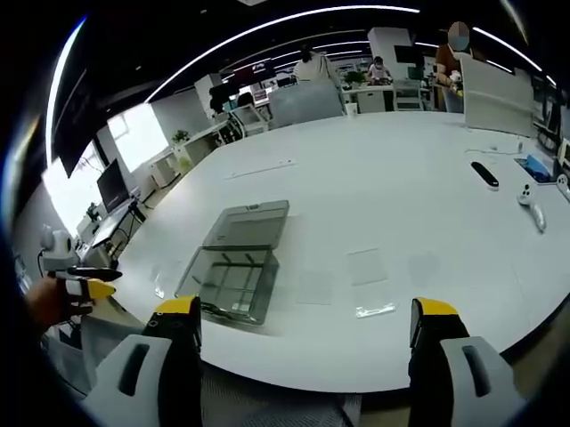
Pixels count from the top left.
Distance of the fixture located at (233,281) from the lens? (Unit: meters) The fixture located at (233,281) sits about 0.302 meters away.
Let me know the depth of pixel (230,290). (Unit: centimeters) It's roughly 28.9 centimeters from the lens.
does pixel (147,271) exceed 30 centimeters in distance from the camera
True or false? true
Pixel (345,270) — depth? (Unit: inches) Looks like 10.5 inches.
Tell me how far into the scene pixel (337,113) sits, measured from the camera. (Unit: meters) It's 1.147 meters away.
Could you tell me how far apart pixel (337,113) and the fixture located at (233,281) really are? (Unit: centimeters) Just about 124.5 centimeters.
